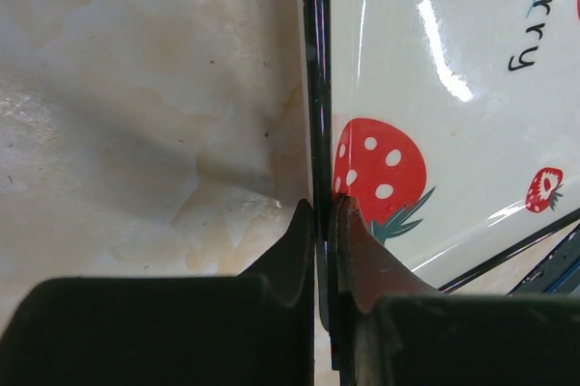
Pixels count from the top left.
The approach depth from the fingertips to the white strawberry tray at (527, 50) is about 5.7 centimeters.
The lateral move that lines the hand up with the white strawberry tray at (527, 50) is 7.8 centimeters to the right.
